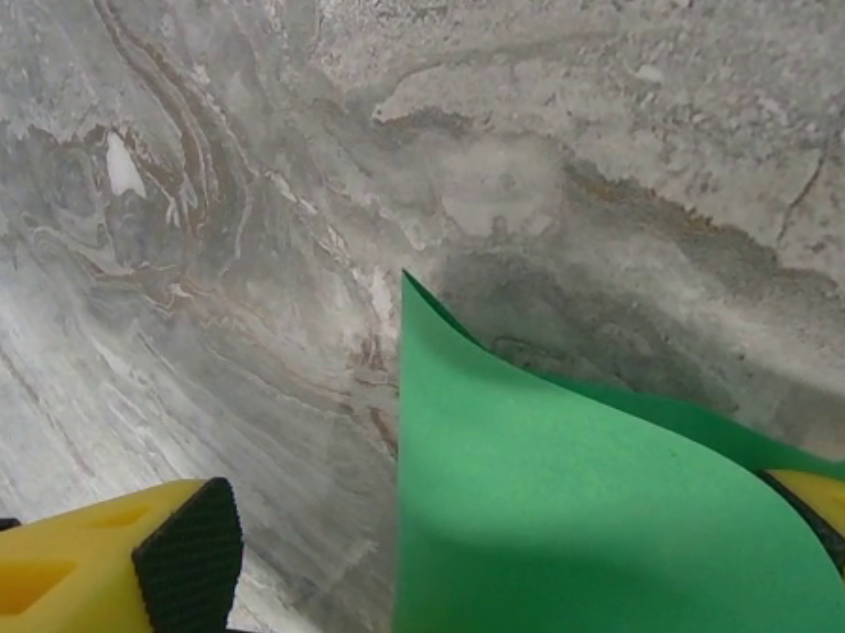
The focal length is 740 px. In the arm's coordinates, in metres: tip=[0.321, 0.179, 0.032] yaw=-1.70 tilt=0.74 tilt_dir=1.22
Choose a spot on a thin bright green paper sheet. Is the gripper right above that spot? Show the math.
Thin bright green paper sheet: at (590, 532)
Going straight down, the gripper lands at: (588, 437)
Gap right in the picture ≈ 0.000 m
Gap up in the picture ≈ -0.017 m
Picture right, in the arm's axes = (cos(yaw), sin(yaw)) = (cos(-1.70), sin(-1.70)) = (-0.129, -0.992)
Picture up, in the arm's axes = (-sin(yaw), cos(yaw)) = (0.992, -0.129)
Move = gap right × picture right + gap up × picture up = 0.000 × (-0.129, -0.992) + (-0.017) × (0.992, -0.129) = (-0.017, 0.002) m
Target = tip + move = (0.321, 0.179) + (-0.017, 0.002) = (0.304, 0.181) m
Length of the move = √((-0.017)² + 0.002²) = 0.017 m
Lined up (within 0.02 m)? 0.017 < 0.02, so yes
